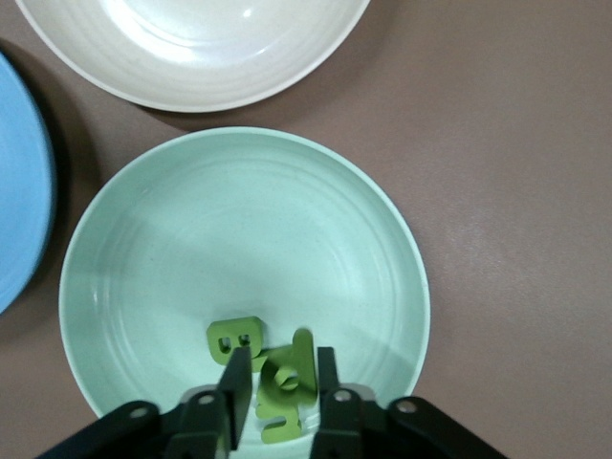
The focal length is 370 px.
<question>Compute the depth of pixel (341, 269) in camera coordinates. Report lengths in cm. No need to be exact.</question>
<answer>about 21 cm</answer>
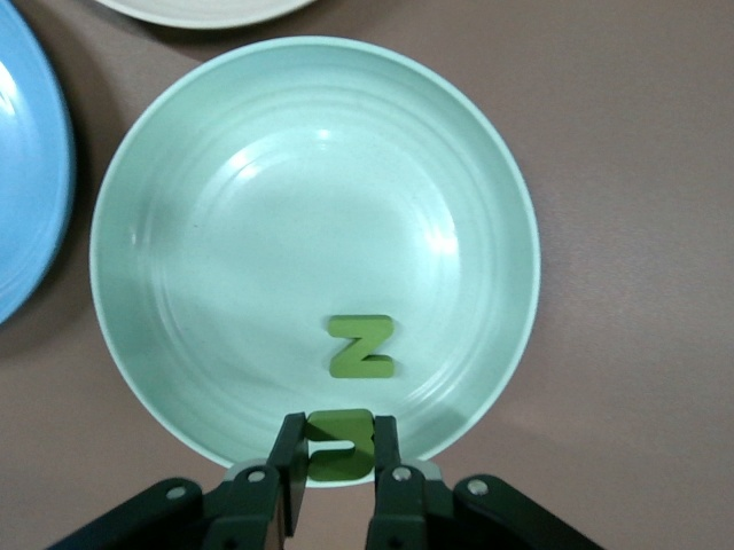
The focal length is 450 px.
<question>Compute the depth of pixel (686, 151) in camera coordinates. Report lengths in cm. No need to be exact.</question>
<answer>about 21 cm</answer>
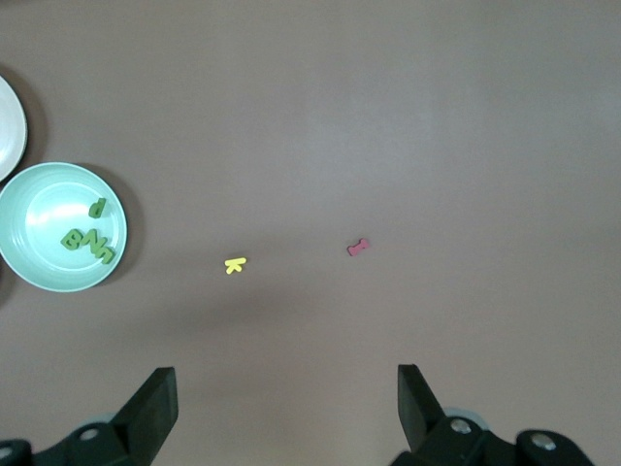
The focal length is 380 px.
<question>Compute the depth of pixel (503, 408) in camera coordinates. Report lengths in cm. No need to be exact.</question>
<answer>about 66 cm</answer>
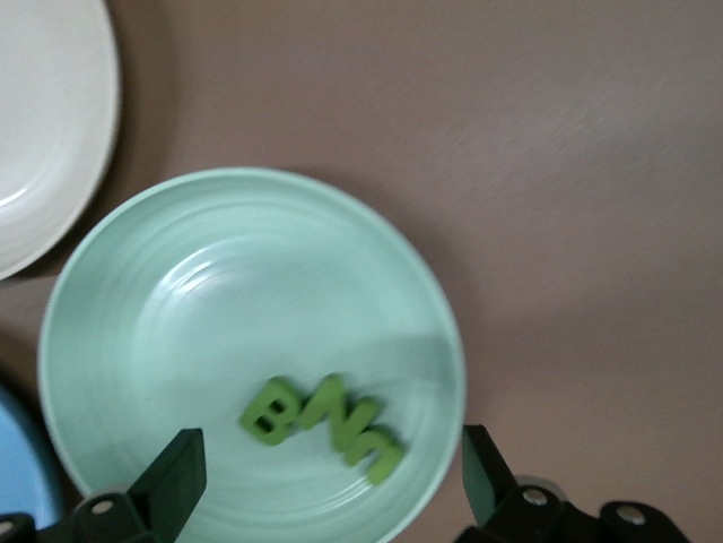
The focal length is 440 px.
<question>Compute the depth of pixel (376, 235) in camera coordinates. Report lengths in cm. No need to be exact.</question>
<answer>about 19 cm</answer>
